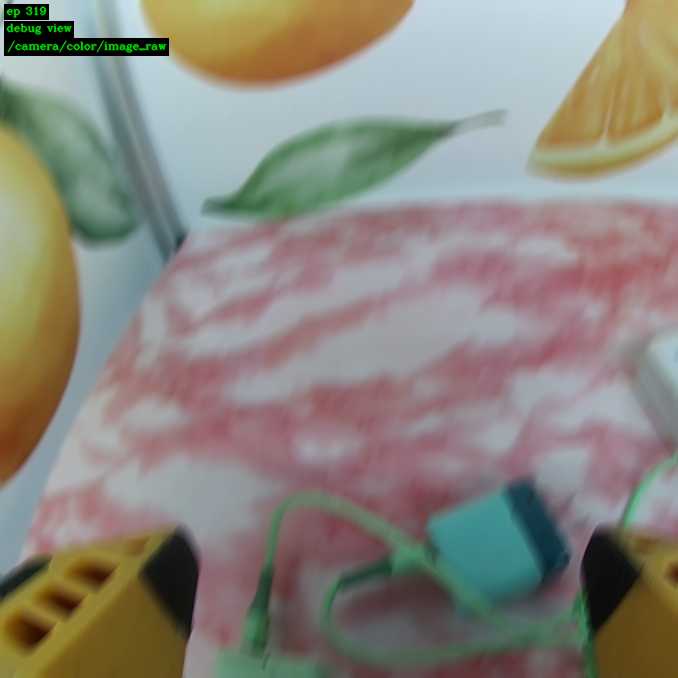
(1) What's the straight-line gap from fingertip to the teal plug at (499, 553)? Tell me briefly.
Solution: About 73 millimetres from the teal plug at (499, 553).
